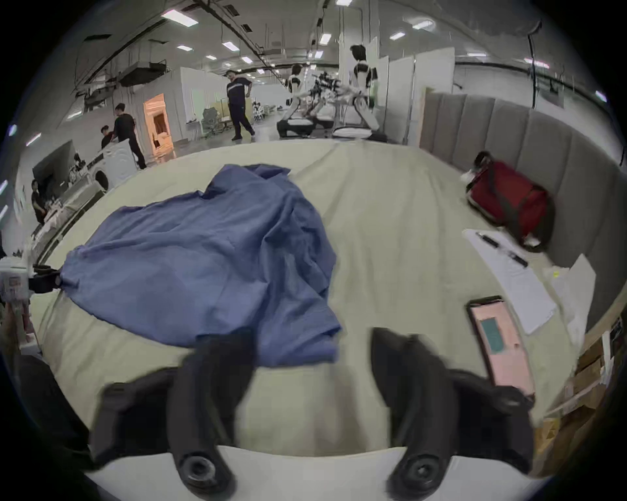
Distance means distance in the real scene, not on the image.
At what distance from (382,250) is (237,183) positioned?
11.88 inches

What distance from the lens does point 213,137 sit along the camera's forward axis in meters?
4.777

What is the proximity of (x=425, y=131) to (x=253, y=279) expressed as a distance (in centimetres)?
109.4

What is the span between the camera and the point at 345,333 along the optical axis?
0.526ft

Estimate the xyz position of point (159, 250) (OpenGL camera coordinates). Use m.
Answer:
(-0.233, 0.001, -0.217)

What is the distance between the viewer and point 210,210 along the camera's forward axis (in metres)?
0.309

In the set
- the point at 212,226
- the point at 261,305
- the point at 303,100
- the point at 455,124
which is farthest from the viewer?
the point at 303,100

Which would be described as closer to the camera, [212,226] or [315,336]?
[315,336]

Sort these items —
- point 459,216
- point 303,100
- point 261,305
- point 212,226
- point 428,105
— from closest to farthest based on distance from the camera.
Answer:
point 261,305
point 212,226
point 459,216
point 428,105
point 303,100

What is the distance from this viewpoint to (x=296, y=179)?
41.6cm

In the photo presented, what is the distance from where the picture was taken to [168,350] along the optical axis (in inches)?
5.32

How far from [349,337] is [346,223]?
17.6 centimetres

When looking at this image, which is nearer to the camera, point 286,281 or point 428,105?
point 286,281

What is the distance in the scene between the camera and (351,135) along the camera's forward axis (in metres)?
2.009

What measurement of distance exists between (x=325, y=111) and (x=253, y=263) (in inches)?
201.84

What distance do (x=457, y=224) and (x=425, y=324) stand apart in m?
0.244

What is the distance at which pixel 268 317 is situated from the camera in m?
0.162

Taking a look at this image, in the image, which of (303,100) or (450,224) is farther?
(303,100)

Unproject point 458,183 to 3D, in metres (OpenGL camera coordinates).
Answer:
(0.475, 0.221, -0.459)

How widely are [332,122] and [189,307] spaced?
499.3cm

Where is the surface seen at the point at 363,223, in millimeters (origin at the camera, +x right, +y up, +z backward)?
(80, 44, -285)

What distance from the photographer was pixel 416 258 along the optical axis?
0.228 m

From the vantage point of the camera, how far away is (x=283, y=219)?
244 mm
